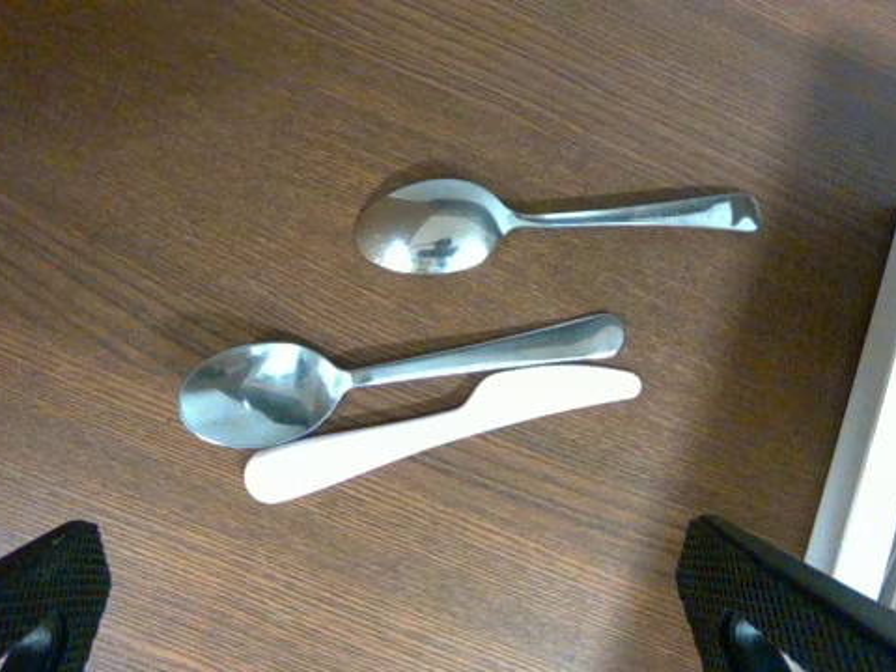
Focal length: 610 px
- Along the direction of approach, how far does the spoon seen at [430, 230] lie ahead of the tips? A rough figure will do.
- around 0.19 m
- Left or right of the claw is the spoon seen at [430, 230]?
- right
